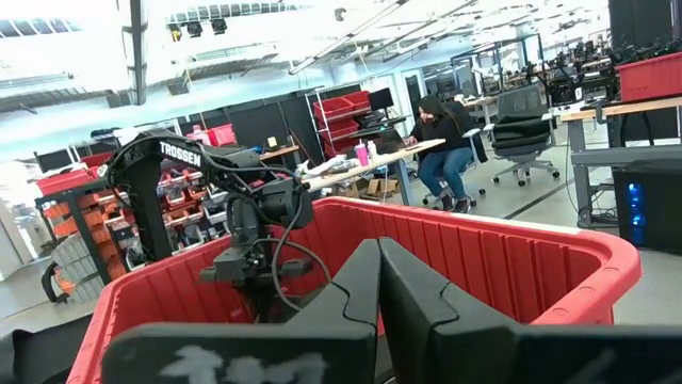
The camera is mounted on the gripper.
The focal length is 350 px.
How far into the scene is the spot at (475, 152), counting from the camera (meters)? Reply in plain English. Looking through the camera, the spot at (475, 152) is about 3.58 metres away.
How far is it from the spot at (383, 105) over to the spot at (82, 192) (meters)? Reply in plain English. A straight line from the spot at (383, 105) to the spot at (82, 192) would be 3.59 metres long.
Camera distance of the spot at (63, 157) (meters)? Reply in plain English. The spot at (63, 157) lies at roughly 3.30 metres from the camera.
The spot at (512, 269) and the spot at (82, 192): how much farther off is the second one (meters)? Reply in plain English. The front-to-back separation from the spot at (512, 269) back to the spot at (82, 192) is 1.84 metres.
